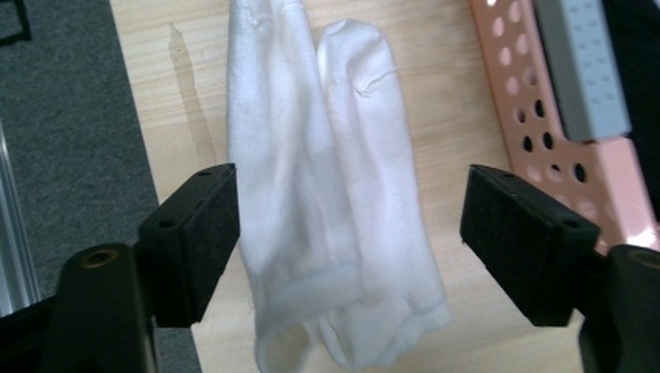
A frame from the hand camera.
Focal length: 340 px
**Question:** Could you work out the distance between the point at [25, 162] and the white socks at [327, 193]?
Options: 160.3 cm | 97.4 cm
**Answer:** 97.4 cm

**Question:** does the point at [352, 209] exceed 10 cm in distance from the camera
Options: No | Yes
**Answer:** Yes

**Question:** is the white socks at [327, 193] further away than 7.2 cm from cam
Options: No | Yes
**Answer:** Yes

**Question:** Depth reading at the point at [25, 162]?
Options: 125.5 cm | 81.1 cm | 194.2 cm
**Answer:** 81.1 cm

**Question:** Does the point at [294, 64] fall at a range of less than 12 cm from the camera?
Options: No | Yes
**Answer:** No

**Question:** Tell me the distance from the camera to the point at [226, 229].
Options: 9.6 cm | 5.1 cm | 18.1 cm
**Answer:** 9.6 cm

